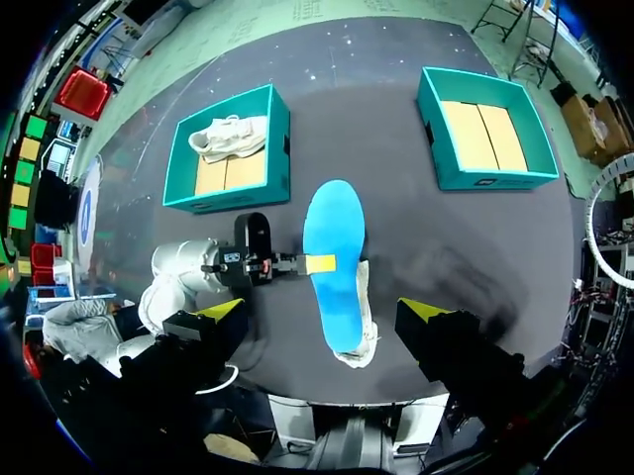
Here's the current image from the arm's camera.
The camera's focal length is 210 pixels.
Input: Does point [389, 107] lie beyond 1 m of the camera? (Y/N)
Output: N
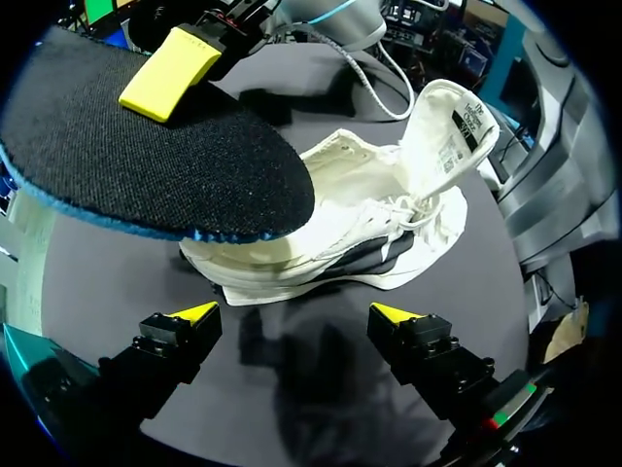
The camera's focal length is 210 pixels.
Input: Does point [356, 112] lie beyond 0.2 m of the camera? (Y/N)
Output: Y
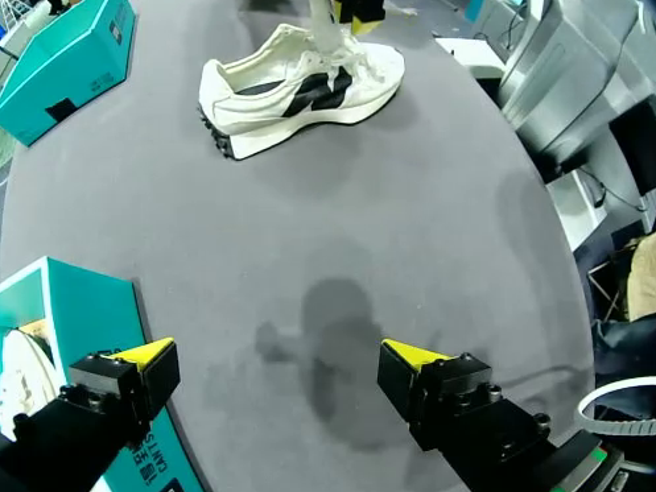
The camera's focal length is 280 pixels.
Input: Does point [223, 71] lie beyond 0.6 m of the camera? (Y/N)
Output: N
